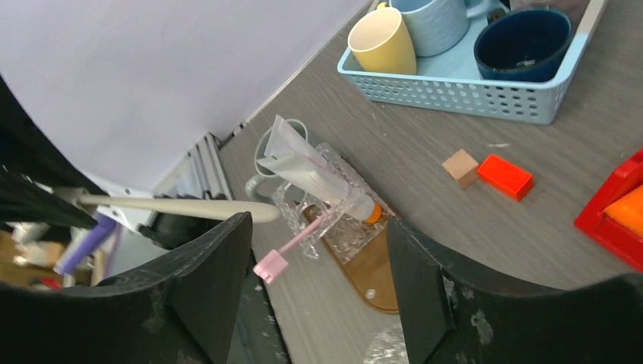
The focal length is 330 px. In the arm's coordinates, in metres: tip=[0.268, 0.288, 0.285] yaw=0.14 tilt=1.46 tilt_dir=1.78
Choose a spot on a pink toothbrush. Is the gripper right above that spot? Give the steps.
Pink toothbrush: pixel (300, 239)
Spot straight below the gripper: (453, 316)
Offset right in the picture ≈ -0.120 m
Offset up in the picture ≈ 0.071 m
Picture right, in the arm's axes = (cos(yaw), sin(yaw)) = (cos(0.14), sin(0.14)) = (0.990, 0.140)
Picture up, in the arm's axes = (-sin(yaw), cos(yaw)) = (-0.140, 0.990)
Move = offset right × picture right + offset up × picture up = -0.120 × (0.990, 0.140) + 0.071 × (-0.140, 0.990) = (-0.129, 0.053) m
Target = tip + move = (0.268, 0.288) + (-0.129, 0.053) = (0.139, 0.341) m
Length of the move = √((-0.129)² + 0.053²) = 0.139 m
Lined up (within 0.02 m)? 0.139 ≥ 0.02, so no
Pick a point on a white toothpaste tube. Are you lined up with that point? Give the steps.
White toothpaste tube: pixel (318, 178)
Spot straight below the gripper: (453, 316)
Offset right in the picture ≈ -0.071 m
Offset up in the picture ≈ 0.110 m
Picture right, in the arm's axes = (cos(yaw), sin(yaw)) = (cos(0.14), sin(0.14)) = (0.990, 0.140)
Picture up, in the arm's axes = (-sin(yaw), cos(yaw)) = (-0.140, 0.990)
Move = offset right × picture right + offset up × picture up = -0.071 × (0.990, 0.140) + 0.110 × (-0.140, 0.990) = (-0.086, 0.099) m
Target = tip + move = (0.268, 0.288) + (-0.086, 0.099) = (0.182, 0.387) m
Length of the move = √((-0.086)² + 0.099²) = 0.131 m
Lined up (within 0.02 m)? 0.131 ≥ 0.02, so no
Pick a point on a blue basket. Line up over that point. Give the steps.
Blue basket: pixel (470, 94)
Spot straight below the gripper: (453, 316)
Offset right in the picture ≈ 0.080 m
Offset up in the picture ≈ 0.229 m
Picture right, in the arm's axes = (cos(yaw), sin(yaw)) = (cos(0.14), sin(0.14)) = (0.990, 0.140)
Picture up, in the arm's axes = (-sin(yaw), cos(yaw)) = (-0.140, 0.990)
Move = offset right × picture right + offset up × picture up = 0.080 × (0.990, 0.140) + 0.229 × (-0.140, 0.990) = (0.047, 0.238) m
Target = tip + move = (0.268, 0.288) + (0.047, 0.238) = (0.315, 0.526) m
Length of the move = √(0.047² + 0.238²) = 0.243 m
Already lined up (within 0.02 m)? 0.243 ≥ 0.02, so no
